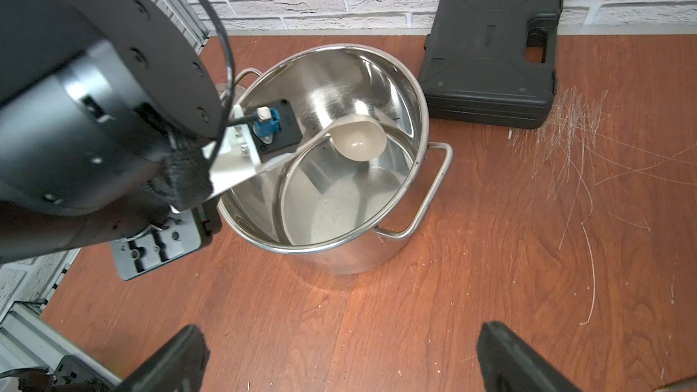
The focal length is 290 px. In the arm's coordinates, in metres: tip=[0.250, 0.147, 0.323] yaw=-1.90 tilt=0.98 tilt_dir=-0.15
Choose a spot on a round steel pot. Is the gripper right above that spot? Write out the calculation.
Round steel pot: pixel (348, 259)
Spot straight below the gripper: (408, 343)
Error right in the image: about -0.057 m
Error up in the image: about 0.080 m
Image right, in the arm's axes = (cos(yaw), sin(yaw)) = (cos(-1.90), sin(-1.90)) = (-0.323, -0.946)
Image up, in the arm's axes = (-sin(yaw), cos(yaw)) = (0.946, -0.323)
Move = error right * image right + error up * image up = -0.057 * (-0.323, -0.946) + 0.080 * (0.946, -0.323) = (0.094, 0.028) m
Goal = tip + move = (0.250, 0.147) + (0.094, 0.028) = (0.344, 0.175) m
Distance to move = sqrt(0.094^2 + 0.028^2) = 0.098 m
Lined up (within 0.02 m)? 0.098 >= 0.02, so no
